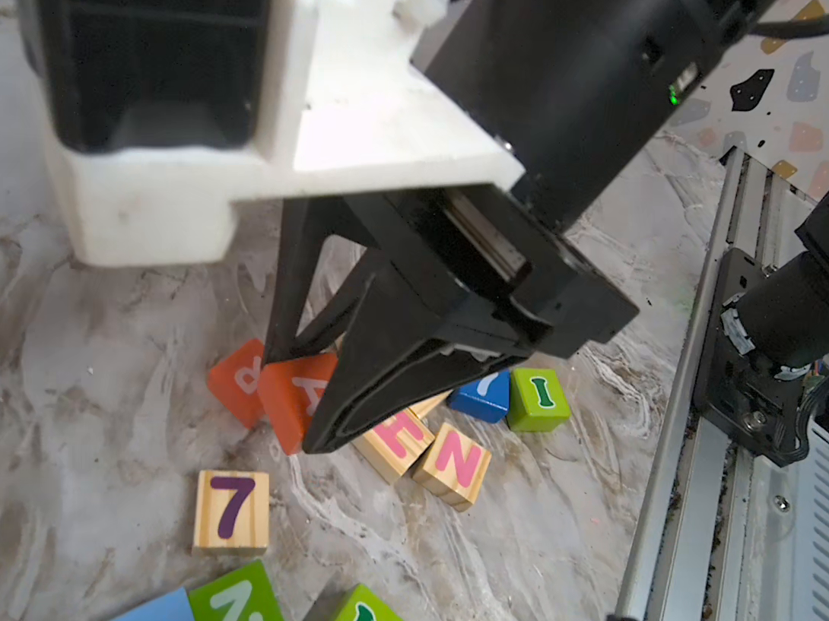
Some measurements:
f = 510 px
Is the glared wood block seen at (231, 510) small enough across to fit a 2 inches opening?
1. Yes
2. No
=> 1
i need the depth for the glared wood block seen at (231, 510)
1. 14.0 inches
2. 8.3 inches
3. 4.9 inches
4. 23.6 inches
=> 2
